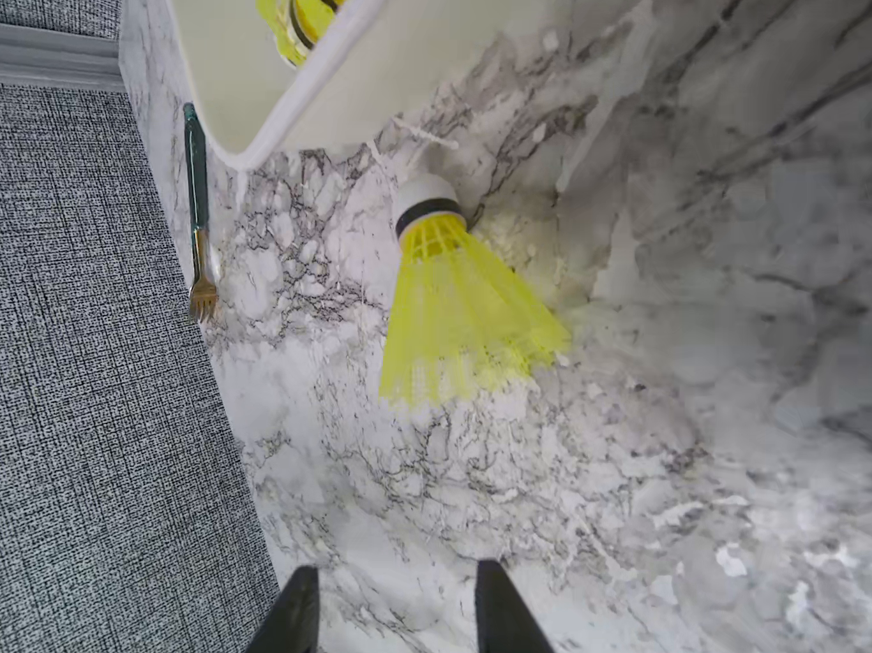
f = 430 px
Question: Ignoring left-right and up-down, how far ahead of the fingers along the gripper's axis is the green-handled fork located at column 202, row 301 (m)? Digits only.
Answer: 0.354

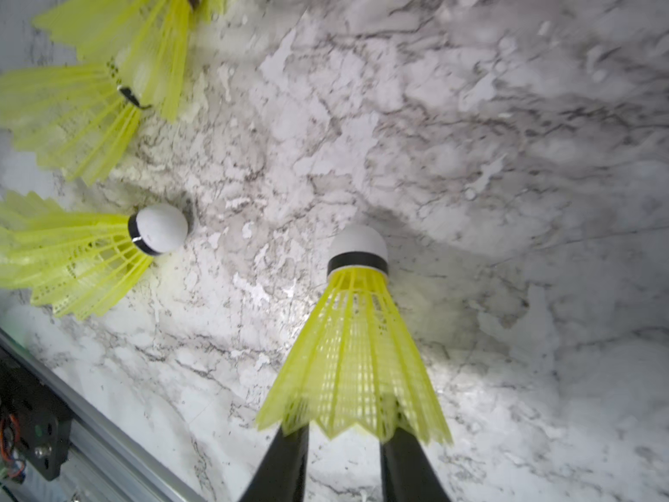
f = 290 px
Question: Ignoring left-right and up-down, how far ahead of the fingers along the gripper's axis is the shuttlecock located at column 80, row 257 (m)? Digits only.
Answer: 0.084

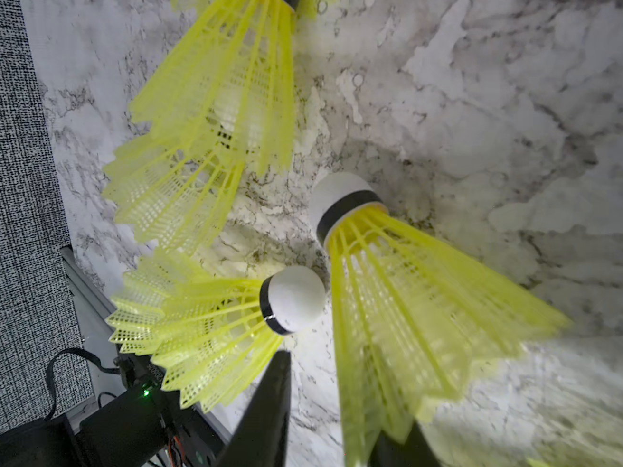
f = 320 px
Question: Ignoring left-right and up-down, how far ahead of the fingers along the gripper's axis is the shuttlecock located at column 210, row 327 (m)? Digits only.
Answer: 0.044

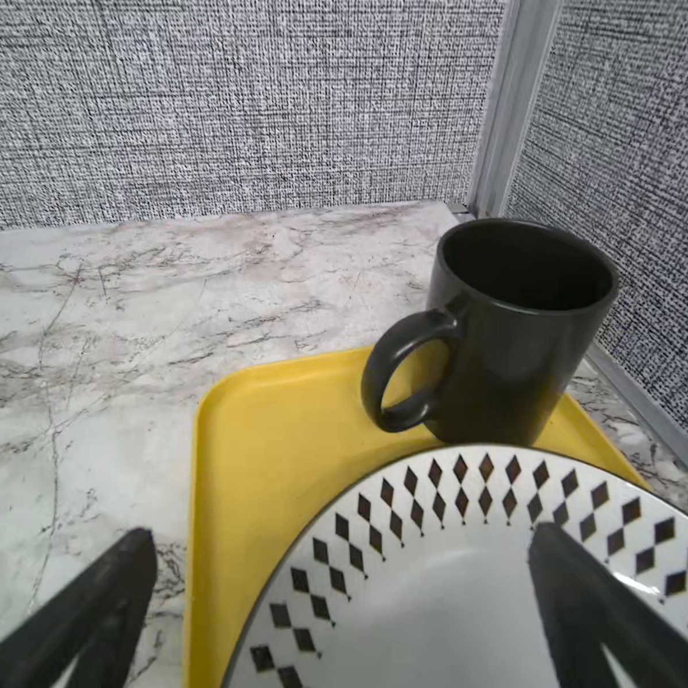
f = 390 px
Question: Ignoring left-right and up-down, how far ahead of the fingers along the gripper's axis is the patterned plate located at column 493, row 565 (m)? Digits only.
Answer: 0.047

